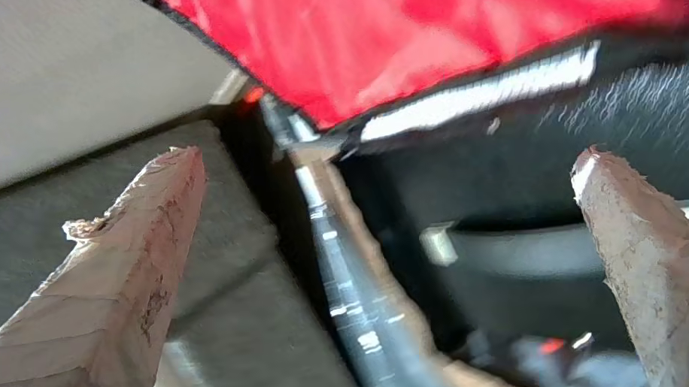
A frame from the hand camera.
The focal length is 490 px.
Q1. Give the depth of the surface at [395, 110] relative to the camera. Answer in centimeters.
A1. 29.8 centimeters

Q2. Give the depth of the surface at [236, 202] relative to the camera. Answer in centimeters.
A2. 76.6 centimeters

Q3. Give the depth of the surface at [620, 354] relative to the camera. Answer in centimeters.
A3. 26.6 centimeters

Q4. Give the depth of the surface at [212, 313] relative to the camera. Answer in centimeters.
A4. 72.8 centimeters

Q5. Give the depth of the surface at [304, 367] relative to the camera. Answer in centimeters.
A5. 77.6 centimeters

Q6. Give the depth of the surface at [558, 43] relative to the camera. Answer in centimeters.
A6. 20.3 centimeters

